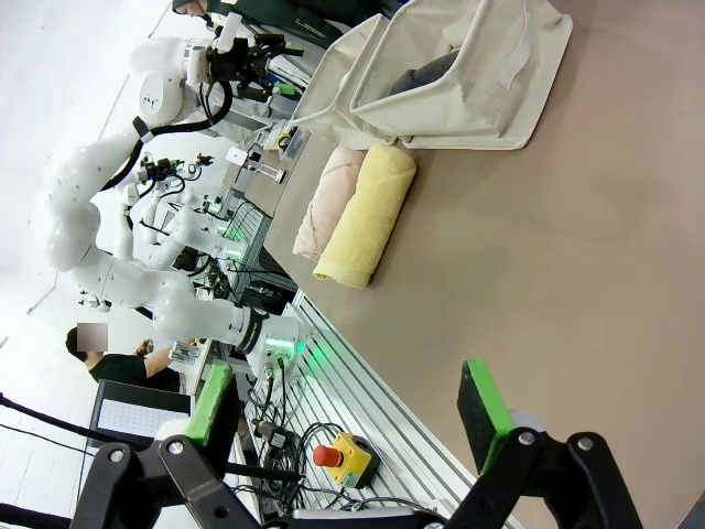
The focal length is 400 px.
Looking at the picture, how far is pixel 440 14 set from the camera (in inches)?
21.53

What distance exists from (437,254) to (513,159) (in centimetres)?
14.9

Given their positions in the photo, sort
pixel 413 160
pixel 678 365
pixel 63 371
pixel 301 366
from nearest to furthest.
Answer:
pixel 678 365 < pixel 413 160 < pixel 301 366 < pixel 63 371

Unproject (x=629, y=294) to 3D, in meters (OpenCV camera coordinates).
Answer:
(0.218, 0.018, 0.264)

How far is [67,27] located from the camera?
352.3cm

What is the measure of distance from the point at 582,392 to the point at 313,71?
1920mm

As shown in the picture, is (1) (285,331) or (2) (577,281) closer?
(2) (577,281)

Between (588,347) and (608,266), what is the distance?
0.230 feet

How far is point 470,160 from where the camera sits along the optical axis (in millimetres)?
490

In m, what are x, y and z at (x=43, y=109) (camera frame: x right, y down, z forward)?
(-3.969, -2.066, 3.688)

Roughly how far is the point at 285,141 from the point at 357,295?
1.784 m

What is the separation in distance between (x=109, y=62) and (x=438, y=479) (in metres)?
5.676

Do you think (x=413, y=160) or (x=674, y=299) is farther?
(x=413, y=160)

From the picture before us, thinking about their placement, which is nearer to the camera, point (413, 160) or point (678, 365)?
point (678, 365)

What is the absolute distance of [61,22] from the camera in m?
3.454

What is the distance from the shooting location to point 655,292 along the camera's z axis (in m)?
0.243

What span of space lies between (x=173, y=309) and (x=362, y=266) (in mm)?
547

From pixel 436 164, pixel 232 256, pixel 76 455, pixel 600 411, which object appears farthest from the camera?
pixel 76 455

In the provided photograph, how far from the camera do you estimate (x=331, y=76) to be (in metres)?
0.857

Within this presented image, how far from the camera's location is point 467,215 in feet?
1.524

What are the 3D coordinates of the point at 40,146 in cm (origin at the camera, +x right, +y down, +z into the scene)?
(-398.9, -159.3, 377.5)

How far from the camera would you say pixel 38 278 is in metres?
4.079

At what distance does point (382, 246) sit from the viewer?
579mm
